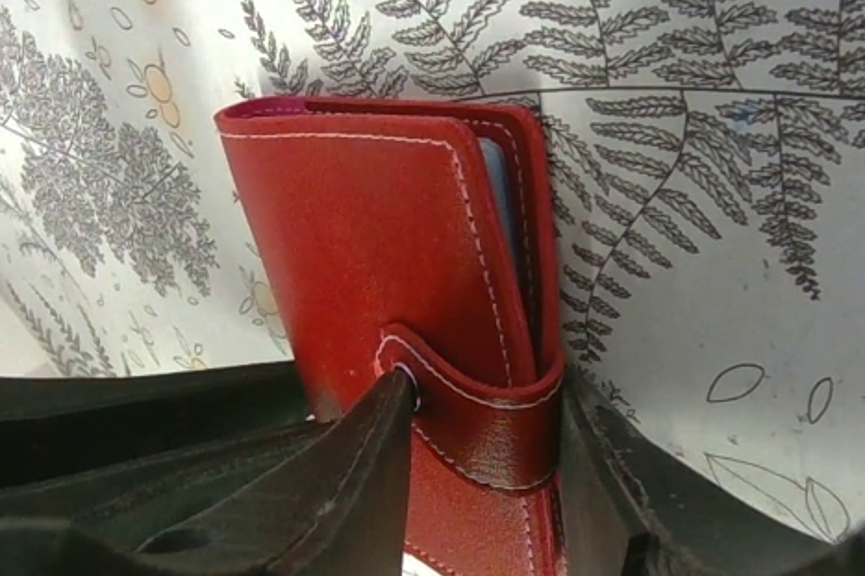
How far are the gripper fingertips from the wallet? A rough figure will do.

3 centimetres

